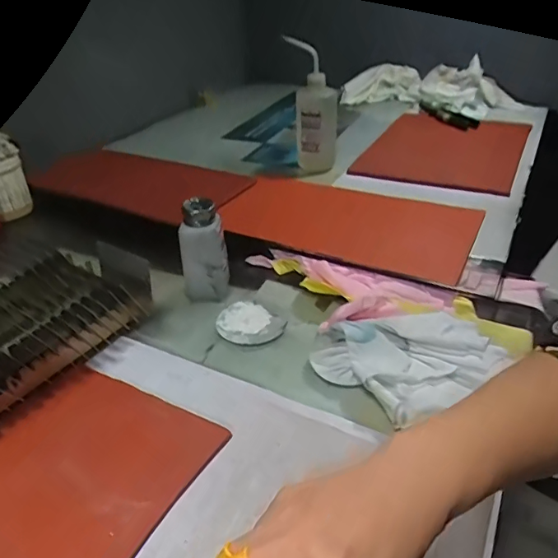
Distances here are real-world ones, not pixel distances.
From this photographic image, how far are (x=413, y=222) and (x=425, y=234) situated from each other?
37 millimetres

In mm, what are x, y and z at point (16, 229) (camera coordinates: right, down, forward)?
(-490, -93, 922)

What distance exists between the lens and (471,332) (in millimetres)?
523

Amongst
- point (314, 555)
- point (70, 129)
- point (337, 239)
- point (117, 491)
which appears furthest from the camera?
point (70, 129)

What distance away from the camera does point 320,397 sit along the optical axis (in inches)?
20.36

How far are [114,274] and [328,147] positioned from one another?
0.49 meters

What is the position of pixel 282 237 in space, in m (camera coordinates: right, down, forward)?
(0.008, -0.087, 1.030)

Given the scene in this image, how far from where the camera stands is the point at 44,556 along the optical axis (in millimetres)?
363

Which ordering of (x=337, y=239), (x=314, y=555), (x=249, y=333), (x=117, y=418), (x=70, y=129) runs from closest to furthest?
(x=314, y=555)
(x=117, y=418)
(x=249, y=333)
(x=337, y=239)
(x=70, y=129)

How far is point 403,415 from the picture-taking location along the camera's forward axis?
17.87 inches

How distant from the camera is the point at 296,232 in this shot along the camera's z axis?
100.1cm

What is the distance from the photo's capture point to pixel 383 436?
0.46m

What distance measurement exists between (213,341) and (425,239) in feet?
1.61

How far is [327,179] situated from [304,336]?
45.1 cm

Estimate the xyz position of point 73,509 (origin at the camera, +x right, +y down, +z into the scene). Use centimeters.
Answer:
(-16.4, 18.5, 39.5)

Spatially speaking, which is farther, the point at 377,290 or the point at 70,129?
the point at 70,129

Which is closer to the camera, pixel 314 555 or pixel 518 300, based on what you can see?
pixel 314 555

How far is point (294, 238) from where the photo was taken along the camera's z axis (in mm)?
1017

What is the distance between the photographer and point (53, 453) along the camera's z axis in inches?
17.39

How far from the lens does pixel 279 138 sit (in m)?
1.24

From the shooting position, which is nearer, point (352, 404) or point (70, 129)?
point (352, 404)

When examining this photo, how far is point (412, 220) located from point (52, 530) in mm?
704

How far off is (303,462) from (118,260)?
12.39 inches
